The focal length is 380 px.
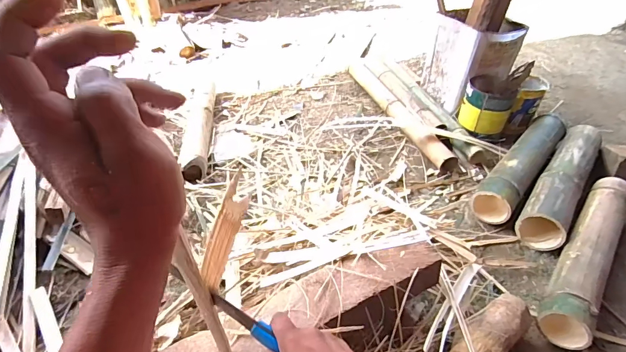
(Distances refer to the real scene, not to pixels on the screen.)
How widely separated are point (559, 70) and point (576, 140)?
1075 millimetres

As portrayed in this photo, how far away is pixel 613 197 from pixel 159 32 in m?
2.268

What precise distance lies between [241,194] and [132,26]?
1.660m

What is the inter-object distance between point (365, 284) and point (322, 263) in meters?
0.106

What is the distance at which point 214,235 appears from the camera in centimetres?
44.5

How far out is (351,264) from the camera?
77.5cm

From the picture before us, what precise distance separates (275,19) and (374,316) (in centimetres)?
228.5

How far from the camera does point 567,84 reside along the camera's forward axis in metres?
2.126

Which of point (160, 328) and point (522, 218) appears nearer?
point (160, 328)

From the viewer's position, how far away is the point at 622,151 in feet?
4.447

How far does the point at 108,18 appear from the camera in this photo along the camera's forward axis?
2463 mm

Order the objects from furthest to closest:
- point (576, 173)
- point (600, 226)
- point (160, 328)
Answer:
point (576, 173), point (600, 226), point (160, 328)

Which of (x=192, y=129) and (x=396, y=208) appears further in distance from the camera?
(x=192, y=129)

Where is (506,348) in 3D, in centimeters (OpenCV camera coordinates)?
(40.5, 36.1, 80.1)

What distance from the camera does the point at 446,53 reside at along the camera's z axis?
5.207 feet

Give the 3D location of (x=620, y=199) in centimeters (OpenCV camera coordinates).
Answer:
(92.4, 7.0, 115.0)

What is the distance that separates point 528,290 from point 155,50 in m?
1.989

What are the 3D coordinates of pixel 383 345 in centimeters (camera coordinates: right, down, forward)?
(14.0, 33.6, 76.3)

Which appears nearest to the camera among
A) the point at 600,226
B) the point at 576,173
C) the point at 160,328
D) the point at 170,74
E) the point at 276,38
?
the point at 160,328

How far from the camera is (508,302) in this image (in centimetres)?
85.3

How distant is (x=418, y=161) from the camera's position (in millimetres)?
1372

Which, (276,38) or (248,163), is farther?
(276,38)

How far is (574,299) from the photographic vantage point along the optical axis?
830mm
